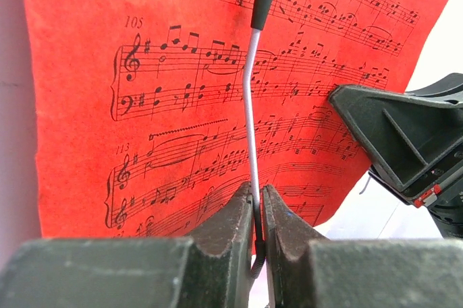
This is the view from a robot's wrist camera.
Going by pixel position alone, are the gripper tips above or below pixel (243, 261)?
Above
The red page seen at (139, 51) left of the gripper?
Yep
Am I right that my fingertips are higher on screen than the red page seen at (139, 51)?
Nope
